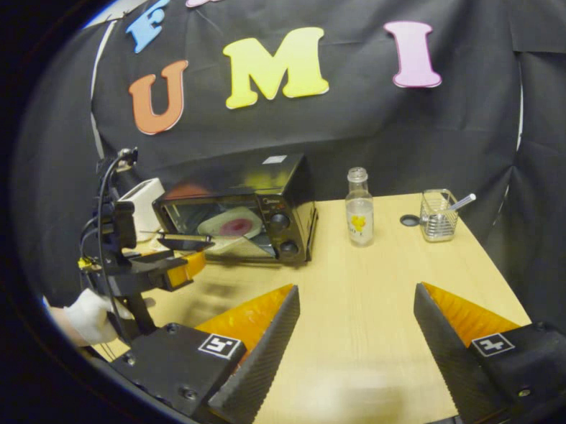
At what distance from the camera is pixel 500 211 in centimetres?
63.8

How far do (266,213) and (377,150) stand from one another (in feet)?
1.58

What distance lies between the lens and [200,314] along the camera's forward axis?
0.42 m

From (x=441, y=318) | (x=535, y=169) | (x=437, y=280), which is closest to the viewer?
(x=441, y=318)

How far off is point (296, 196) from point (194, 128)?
0.57 meters

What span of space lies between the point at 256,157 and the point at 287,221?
0.46m

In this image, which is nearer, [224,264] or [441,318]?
[441,318]

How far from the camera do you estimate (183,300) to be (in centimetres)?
47.5

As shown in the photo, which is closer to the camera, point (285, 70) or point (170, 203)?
point (170, 203)

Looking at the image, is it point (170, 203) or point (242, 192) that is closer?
point (242, 192)

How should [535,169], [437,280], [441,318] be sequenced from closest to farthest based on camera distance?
[441,318] → [437,280] → [535,169]

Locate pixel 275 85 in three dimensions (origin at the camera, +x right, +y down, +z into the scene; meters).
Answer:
(-0.055, -0.466, 0.656)

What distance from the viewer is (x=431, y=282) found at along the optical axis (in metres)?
0.34

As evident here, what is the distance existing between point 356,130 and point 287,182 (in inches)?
15.68

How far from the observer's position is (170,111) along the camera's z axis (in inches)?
29.09

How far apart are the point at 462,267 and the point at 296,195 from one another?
14.86 inches

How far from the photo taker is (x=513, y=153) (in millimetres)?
503

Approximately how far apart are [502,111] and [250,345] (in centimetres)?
95.4

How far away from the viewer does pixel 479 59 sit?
38.4 centimetres

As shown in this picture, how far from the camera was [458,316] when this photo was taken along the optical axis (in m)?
0.08

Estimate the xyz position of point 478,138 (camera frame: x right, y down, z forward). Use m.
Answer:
(0.651, -0.294, 0.536)

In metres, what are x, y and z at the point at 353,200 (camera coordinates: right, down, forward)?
(0.142, -0.027, 0.450)

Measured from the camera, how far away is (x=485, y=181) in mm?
608
